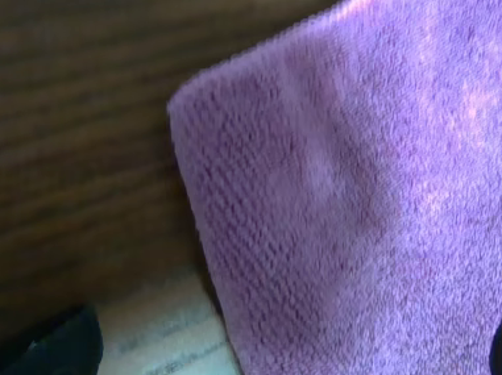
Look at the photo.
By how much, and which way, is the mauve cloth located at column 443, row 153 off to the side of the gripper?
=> 4.9 centimetres to the right.
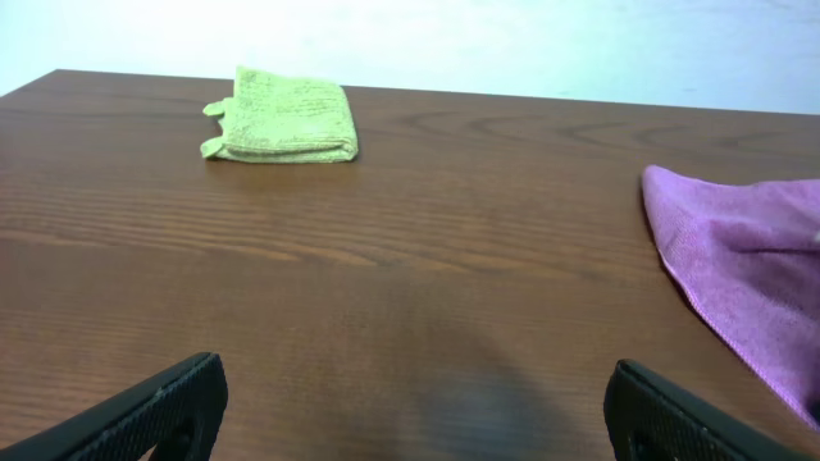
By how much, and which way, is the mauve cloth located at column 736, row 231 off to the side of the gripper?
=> 28.2 centimetres to the right.
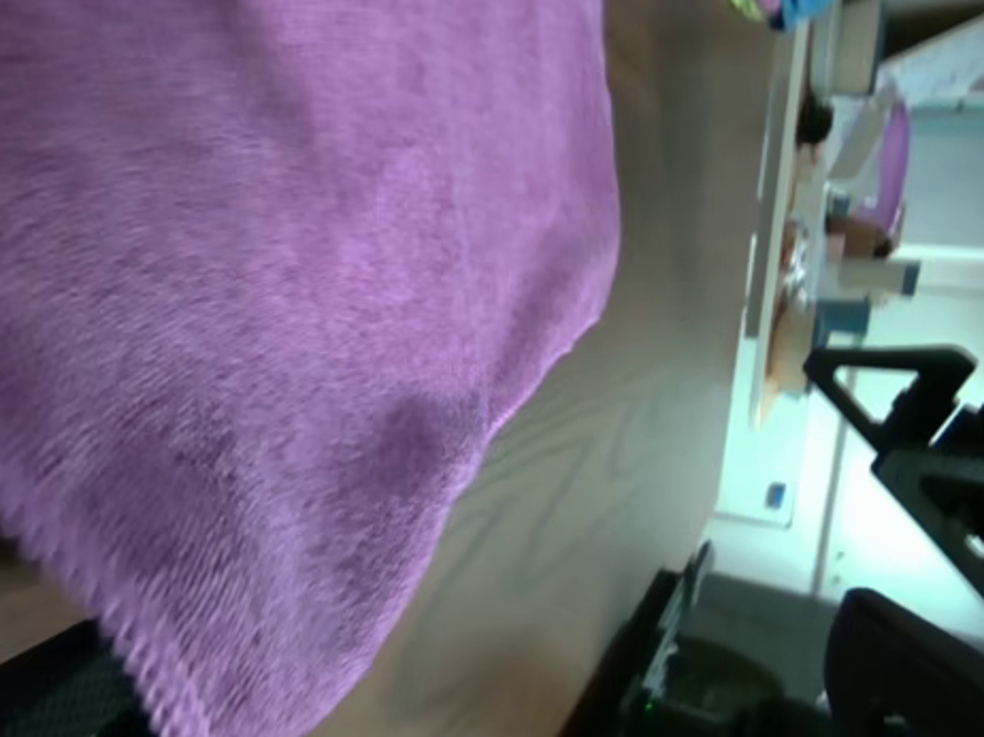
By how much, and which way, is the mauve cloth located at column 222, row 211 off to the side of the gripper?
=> 5.6 centimetres to the left.
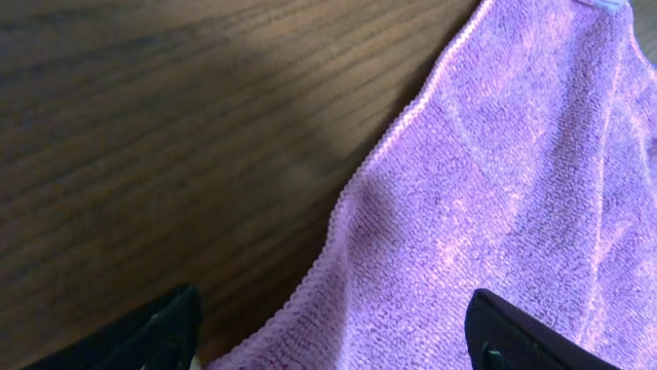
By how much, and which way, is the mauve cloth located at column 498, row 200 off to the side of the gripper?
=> 7.2 centimetres to the right.
